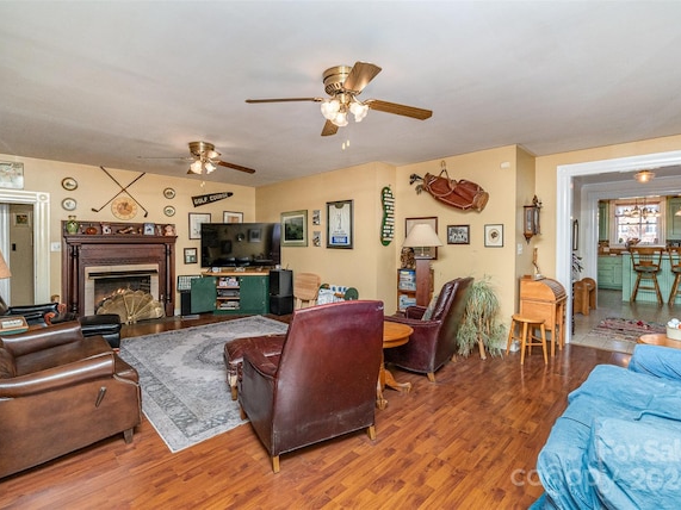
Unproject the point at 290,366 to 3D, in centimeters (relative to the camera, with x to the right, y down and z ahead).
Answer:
(-27, 60, 188)

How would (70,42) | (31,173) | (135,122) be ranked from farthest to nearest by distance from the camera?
(31,173), (135,122), (70,42)

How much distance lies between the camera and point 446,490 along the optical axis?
1.86 m

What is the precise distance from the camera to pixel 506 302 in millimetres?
4297

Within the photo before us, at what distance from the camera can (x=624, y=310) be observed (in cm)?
653

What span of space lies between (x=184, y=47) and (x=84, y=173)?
173 inches

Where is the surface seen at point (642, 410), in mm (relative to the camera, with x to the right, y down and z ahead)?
(1502, 775, 1750)

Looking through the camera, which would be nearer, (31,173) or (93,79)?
(93,79)

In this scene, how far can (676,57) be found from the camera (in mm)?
2221

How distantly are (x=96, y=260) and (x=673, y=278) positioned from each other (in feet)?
35.0

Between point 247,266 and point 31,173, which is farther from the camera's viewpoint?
point 247,266

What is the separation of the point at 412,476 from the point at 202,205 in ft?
19.5

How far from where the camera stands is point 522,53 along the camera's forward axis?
2161 millimetres

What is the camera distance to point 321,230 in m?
5.97

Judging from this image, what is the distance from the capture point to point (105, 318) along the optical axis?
4014 mm

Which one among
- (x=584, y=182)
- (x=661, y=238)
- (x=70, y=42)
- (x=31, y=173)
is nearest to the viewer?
(x=70, y=42)

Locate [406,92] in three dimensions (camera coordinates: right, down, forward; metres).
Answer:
(0.51, -1.26, 2.72)

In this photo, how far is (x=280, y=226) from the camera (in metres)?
6.61

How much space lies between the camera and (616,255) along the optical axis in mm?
8499

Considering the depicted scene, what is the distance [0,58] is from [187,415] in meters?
2.71

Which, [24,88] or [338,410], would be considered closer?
[338,410]

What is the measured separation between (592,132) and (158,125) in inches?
176

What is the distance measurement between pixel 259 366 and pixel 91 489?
1.05 m
